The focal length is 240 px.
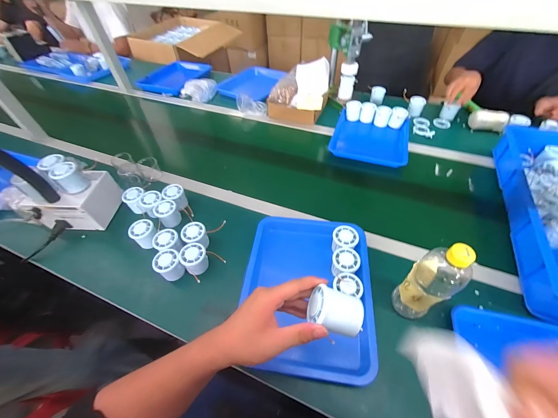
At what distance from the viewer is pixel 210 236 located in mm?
622

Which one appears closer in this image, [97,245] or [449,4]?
[449,4]

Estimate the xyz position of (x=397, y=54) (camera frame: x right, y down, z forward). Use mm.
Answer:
(549, -712, 1119)

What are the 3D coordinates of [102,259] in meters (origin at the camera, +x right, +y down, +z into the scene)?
(-0.467, 0.134, 0.641)

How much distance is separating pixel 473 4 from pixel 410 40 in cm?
68.1

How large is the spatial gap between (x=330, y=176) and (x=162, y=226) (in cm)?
88.0

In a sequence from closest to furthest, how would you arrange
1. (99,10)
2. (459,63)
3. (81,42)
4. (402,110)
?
(402,110) < (459,63) < (99,10) < (81,42)

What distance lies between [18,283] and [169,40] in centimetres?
163.1

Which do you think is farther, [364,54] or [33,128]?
[364,54]

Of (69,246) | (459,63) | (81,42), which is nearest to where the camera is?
(69,246)

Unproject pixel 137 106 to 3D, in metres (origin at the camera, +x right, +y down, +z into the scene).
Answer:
(-0.788, -0.572, 1.348)

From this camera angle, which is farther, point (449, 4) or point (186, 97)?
point (186, 97)

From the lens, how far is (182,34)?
1.69 metres

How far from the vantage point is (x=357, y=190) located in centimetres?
126.2

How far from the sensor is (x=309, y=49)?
7.960ft

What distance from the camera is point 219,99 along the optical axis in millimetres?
1158

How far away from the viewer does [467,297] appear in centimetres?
51.9

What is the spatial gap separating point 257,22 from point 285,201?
5.926 feet

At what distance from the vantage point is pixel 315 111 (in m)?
0.93

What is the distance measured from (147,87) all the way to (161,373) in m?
1.30

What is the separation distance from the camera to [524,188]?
1.977 ft

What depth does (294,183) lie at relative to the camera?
1.27 metres

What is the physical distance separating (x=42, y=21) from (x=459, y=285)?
2.50 meters
